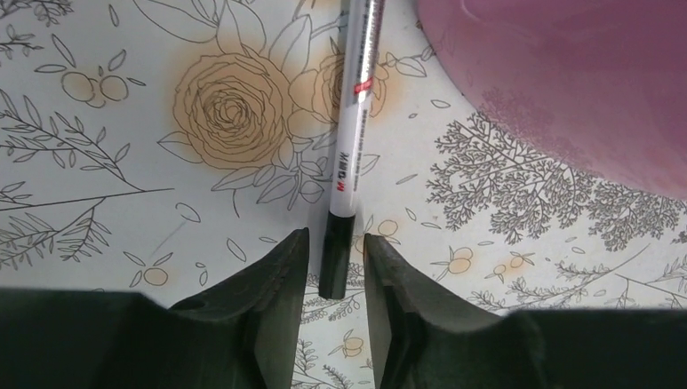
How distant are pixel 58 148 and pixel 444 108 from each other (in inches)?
5.37

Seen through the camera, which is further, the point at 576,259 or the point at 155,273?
the point at 576,259

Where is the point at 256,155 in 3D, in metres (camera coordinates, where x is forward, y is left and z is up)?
(0.139, 0.032, 0.014)

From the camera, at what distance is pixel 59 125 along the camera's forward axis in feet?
0.404

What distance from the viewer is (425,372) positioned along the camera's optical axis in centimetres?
5.4

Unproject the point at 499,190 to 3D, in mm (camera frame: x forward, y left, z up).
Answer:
(165, -67, 2)

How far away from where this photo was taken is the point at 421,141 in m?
0.149

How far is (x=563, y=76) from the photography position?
3.58 inches

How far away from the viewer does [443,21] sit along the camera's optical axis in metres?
0.118

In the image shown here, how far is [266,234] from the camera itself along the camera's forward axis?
15.5 centimetres

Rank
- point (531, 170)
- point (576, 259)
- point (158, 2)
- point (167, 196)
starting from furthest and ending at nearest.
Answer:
point (576, 259)
point (531, 170)
point (167, 196)
point (158, 2)

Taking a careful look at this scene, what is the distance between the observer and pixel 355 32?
0.403 feet

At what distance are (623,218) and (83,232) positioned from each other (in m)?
0.239

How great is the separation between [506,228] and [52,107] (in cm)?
18.3

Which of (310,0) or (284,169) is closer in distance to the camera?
(310,0)

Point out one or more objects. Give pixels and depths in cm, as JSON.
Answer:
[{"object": "marker", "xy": [356, 113], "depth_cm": 13.4}]

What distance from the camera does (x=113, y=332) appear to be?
3.2 centimetres

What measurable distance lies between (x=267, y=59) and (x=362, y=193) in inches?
2.43
